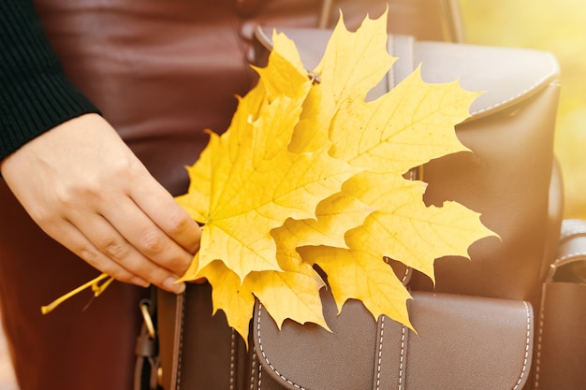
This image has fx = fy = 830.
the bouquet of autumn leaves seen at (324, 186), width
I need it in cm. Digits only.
20
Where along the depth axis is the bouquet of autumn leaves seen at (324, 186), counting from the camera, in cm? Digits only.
53
